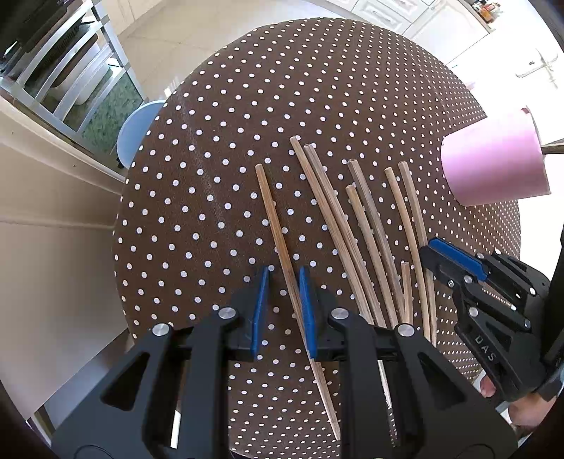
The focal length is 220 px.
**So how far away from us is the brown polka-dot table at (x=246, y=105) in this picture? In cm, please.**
13.0 cm.

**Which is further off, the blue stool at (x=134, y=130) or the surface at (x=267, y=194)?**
The blue stool at (x=134, y=130).

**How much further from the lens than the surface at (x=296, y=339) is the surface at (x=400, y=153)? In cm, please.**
3.0 cm.

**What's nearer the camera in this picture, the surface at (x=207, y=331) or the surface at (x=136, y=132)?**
The surface at (x=207, y=331).

